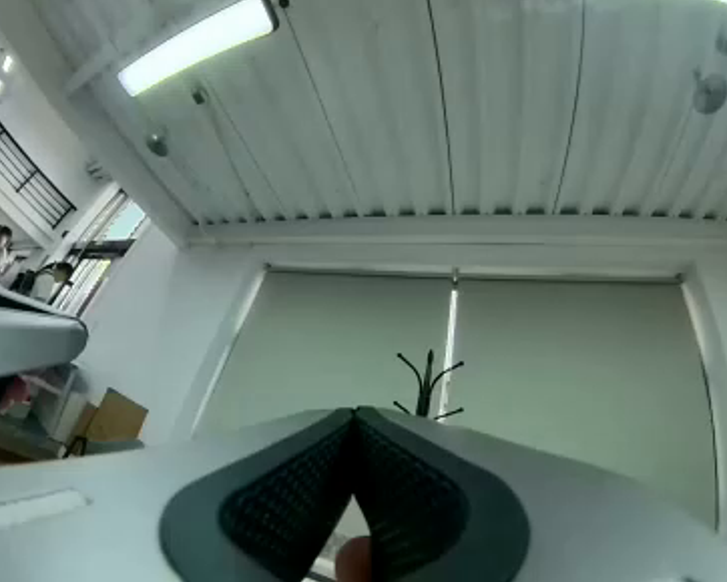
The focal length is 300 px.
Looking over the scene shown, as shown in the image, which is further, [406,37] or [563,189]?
[563,189]

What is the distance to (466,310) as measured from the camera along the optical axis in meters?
1.977

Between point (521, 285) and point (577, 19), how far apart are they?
158.0 cm

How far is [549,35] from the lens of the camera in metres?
0.948

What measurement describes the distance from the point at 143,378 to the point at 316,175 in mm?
2174

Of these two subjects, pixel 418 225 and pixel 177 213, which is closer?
pixel 418 225

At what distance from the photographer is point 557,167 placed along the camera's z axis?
1.523 metres

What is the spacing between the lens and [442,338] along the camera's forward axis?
1.924 meters

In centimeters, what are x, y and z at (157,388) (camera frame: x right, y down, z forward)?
(-160.4, 80.3, 206.5)

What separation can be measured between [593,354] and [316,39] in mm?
2341

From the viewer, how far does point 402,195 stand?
2.026m

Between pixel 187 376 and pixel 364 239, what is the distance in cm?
169.7

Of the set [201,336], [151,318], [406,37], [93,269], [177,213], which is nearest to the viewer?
[406,37]

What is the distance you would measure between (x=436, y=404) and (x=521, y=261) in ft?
3.531

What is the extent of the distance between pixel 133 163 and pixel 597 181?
3.659 metres

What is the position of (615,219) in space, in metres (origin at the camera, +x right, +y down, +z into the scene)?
(1.697, -0.435, 1.659)

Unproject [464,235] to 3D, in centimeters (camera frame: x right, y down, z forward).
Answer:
(69.2, -36.7, 197.3)

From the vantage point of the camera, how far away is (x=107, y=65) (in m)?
1.390

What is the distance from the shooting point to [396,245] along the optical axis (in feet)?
7.241

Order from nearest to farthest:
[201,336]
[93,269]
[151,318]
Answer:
[201,336] → [151,318] → [93,269]

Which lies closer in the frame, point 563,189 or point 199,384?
point 563,189

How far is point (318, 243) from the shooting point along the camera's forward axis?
243.2cm

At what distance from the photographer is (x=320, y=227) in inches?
94.04
